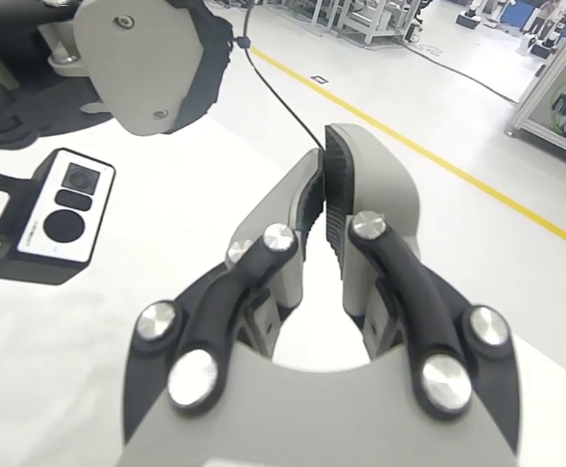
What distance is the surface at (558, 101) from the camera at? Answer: 222.4cm
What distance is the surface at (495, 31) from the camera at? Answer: 508.5cm
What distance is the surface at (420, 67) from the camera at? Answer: 326.4cm
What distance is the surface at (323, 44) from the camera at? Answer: 301.4cm
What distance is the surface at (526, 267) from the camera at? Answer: 149.3cm
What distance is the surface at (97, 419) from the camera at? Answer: 28.1cm
